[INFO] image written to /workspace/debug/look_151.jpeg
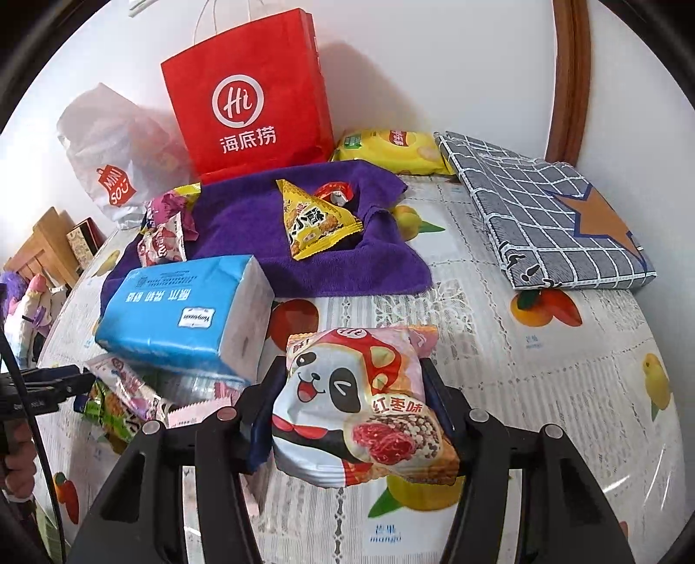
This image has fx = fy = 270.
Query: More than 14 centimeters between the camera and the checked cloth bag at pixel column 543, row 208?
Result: yes
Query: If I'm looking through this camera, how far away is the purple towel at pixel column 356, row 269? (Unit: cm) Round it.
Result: 21 centimeters
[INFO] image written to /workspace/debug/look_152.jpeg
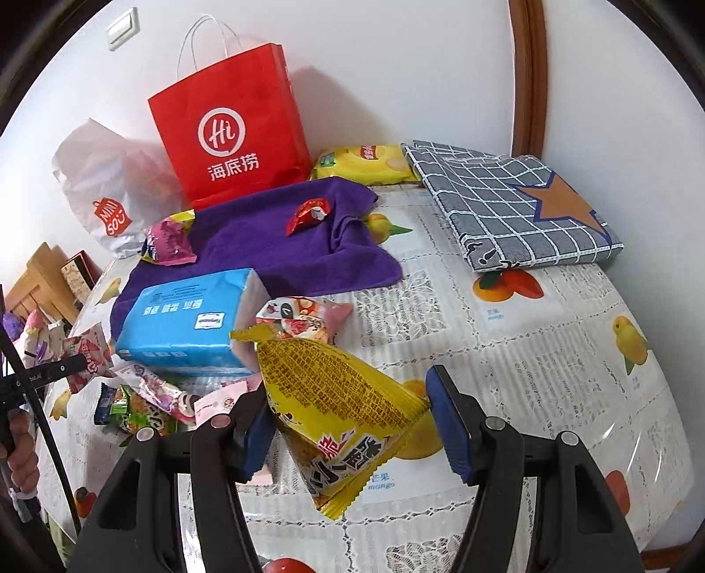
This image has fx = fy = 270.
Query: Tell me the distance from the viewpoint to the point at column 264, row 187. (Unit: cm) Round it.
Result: 40 centimeters
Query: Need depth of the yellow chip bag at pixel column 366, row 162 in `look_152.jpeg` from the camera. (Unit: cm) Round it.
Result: 41 centimeters
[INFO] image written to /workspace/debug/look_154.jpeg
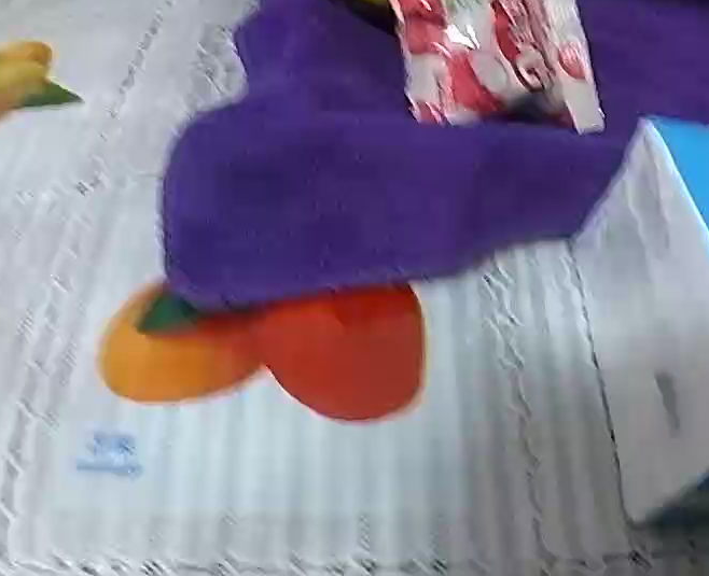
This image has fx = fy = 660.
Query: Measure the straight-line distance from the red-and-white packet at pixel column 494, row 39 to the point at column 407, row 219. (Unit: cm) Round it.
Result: 8 centimeters
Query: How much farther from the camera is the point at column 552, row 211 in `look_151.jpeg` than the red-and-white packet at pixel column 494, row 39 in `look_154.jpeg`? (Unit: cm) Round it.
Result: 6 centimeters
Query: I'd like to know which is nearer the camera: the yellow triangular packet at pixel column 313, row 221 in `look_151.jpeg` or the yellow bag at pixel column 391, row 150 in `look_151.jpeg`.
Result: the yellow triangular packet
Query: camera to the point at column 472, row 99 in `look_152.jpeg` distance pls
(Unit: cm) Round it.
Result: 40 centimeters
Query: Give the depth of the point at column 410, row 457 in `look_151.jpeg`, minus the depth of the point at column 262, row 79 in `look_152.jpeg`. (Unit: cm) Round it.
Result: -20 centimeters
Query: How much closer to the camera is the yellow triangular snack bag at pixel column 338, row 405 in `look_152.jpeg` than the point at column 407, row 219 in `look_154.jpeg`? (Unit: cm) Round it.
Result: 9 centimeters
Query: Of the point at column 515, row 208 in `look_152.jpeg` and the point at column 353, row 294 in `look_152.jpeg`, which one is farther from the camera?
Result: the point at column 515, row 208 in `look_152.jpeg`
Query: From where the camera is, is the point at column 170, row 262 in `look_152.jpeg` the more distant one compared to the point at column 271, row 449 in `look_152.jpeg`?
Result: yes
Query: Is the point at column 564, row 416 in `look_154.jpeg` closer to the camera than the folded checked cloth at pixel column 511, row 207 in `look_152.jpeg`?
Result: yes
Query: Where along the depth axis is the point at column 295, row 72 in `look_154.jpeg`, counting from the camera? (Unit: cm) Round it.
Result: 18 centimeters
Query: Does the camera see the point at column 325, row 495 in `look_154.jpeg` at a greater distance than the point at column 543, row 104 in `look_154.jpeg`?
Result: no
